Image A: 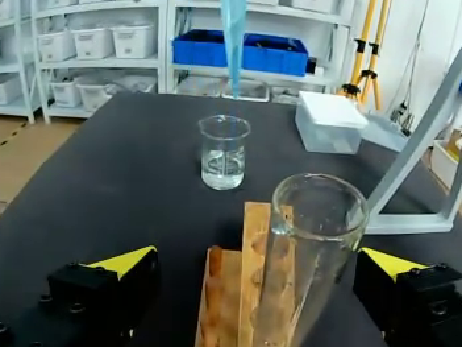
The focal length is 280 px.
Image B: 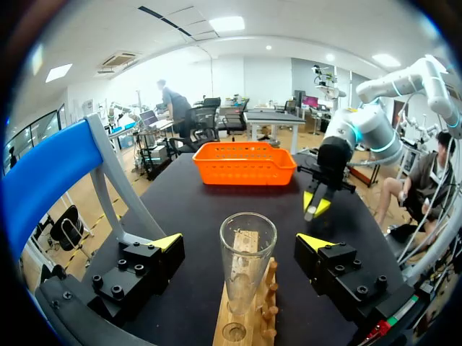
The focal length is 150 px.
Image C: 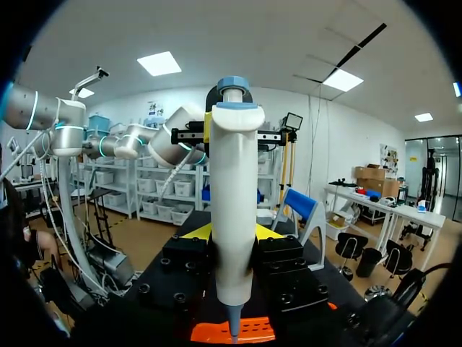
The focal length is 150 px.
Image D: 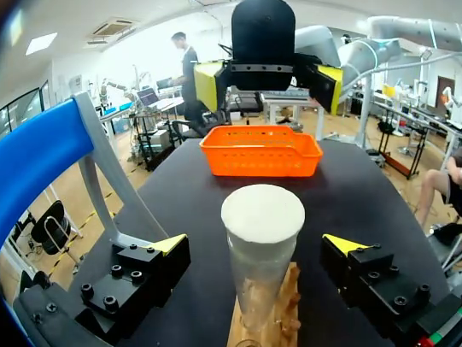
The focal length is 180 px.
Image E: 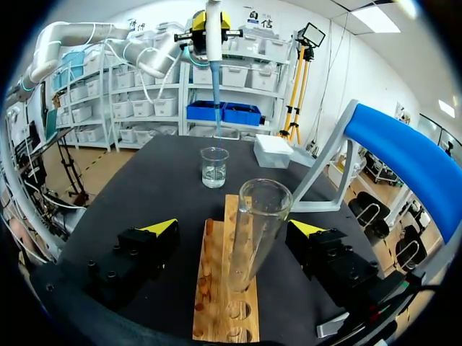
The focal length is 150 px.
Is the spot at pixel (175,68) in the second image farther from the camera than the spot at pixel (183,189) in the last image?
yes
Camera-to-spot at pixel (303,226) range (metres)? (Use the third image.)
2.53 metres
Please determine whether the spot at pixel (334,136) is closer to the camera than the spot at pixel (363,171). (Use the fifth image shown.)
yes
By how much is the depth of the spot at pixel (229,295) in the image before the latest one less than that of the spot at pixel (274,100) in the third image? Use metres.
2.47 metres
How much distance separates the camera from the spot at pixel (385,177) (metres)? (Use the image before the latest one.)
0.38 metres
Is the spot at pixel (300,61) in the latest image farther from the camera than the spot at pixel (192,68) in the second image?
no
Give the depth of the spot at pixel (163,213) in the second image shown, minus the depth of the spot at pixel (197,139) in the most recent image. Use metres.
-0.25 metres
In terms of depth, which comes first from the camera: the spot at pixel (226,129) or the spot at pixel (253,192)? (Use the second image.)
the spot at pixel (253,192)
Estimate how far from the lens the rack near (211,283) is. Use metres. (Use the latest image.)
0.17 metres
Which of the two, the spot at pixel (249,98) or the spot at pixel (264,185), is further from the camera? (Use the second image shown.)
the spot at pixel (249,98)
